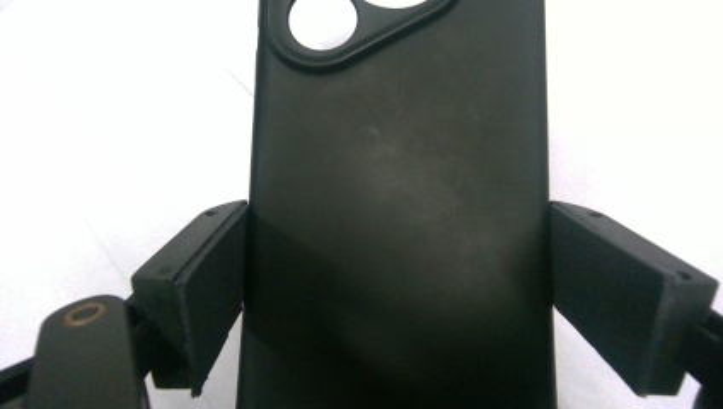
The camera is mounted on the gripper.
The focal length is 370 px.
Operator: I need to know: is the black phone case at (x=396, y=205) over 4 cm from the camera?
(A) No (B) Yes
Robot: (B) Yes
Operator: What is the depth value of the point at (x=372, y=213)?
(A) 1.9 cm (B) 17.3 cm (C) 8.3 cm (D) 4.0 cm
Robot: (C) 8.3 cm
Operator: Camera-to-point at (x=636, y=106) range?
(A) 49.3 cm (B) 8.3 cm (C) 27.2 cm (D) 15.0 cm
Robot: (D) 15.0 cm
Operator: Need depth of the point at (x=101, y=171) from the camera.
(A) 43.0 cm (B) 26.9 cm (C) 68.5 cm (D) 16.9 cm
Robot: (D) 16.9 cm
